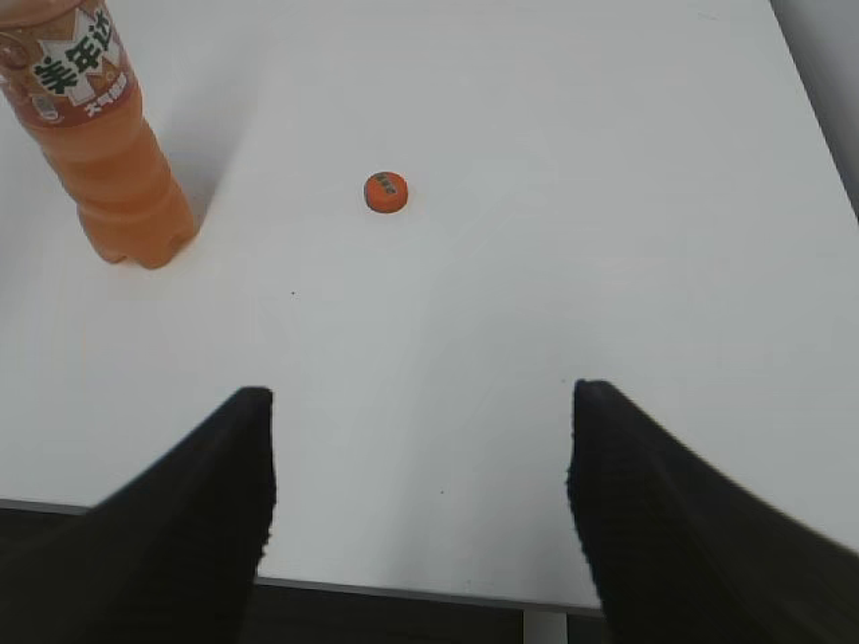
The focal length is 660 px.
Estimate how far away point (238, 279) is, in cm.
41.6
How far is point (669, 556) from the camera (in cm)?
8.0
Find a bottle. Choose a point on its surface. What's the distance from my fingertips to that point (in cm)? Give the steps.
Where the fingertips would meet: pixel (426, 436), depth ≈ 12.1 cm
Bottle: pixel (70, 86), depth ≈ 31.1 cm
Forward = object depth - fingertip depth = 31.1 - 12.1 = 19.0 cm
Right of the fingertips ≈ -16.9 cm
Down from the fingertips ≈ -12.5 cm
Straight-line distance = √(forward² + right² + down²) = √(19.0² + (-16.9)² + (-12.5)²) = 28.3 cm
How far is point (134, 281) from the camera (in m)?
0.411
